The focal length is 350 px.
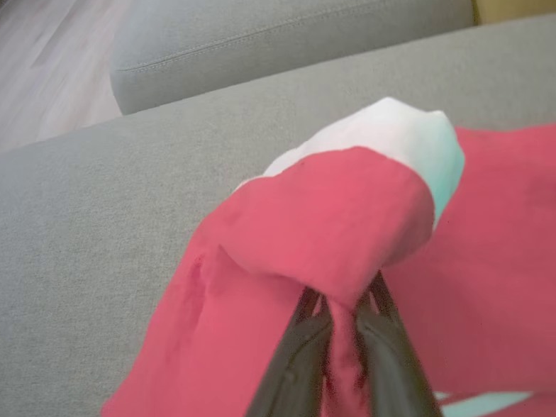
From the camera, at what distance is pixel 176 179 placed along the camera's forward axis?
30.4 cm

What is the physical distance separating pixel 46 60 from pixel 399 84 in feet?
5.977

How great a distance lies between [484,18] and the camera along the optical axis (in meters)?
0.441

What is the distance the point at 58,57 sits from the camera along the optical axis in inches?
65.06

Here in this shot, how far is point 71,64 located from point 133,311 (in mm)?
1613

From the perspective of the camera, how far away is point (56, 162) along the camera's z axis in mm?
404

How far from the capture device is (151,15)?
59.0 cm

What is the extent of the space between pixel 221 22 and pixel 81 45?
1.384m

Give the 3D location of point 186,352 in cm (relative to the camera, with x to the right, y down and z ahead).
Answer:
(-4.1, 6.6, 16.3)

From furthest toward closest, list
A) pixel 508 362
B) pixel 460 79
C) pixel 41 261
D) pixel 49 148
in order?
pixel 49 148 → pixel 41 261 → pixel 460 79 → pixel 508 362

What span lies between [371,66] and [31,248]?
331 mm

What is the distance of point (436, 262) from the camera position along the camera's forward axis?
0.540 ft

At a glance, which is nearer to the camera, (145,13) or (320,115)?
(320,115)

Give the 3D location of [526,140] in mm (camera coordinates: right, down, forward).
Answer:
(135, -39, 174)

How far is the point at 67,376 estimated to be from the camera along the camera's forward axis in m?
0.235

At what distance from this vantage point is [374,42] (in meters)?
0.471

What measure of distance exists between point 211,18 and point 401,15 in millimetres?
262

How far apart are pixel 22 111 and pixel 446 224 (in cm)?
170.4

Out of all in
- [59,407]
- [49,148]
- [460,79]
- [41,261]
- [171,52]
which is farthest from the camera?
[171,52]

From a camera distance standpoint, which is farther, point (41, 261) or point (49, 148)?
point (49, 148)

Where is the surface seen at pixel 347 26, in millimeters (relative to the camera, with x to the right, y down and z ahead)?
(92, -237, 469)

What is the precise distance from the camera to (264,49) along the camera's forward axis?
50.9 centimetres

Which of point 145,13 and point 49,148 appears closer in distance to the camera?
point 49,148
